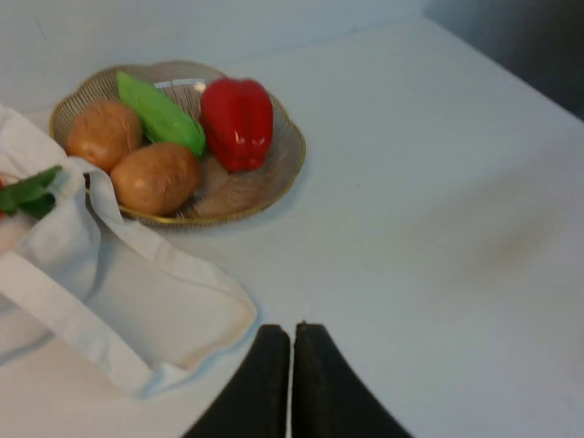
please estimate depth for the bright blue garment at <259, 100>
No bright blue garment in view, so I can't say.

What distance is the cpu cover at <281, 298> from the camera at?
I can't spot any cpu cover.

If I'm looking through this camera, how far away is the bag at <39, 288>?
341 millimeters

